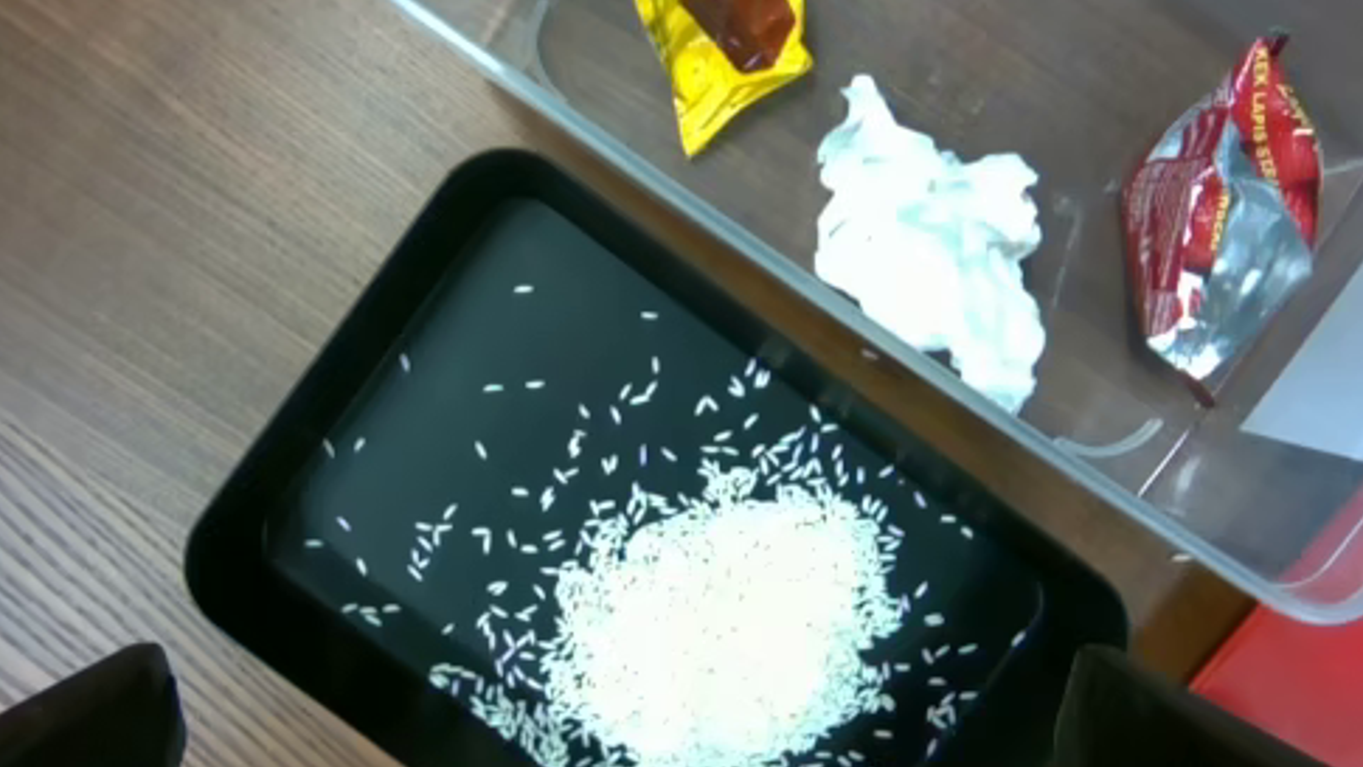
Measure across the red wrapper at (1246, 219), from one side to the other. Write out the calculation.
Real span ~ 6.1 cm
Edge pixels: (1154, 146), (1310, 270)
Span in pixels = sqrt((1310 - 1154)**2 + (270 - 146)**2) = 199 px
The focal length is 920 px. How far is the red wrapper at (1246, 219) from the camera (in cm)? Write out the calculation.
Depth = focal length * real span / span in pixels = 920 * 6.1 / 199 = 28.2 cm
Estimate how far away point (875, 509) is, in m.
0.33
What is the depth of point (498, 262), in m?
0.33
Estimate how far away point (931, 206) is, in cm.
29.7
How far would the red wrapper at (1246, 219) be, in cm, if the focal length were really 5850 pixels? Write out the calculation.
Depth = focal length * real span / span in pixels = 5850 * 6.1 / 199 = 179.3 cm
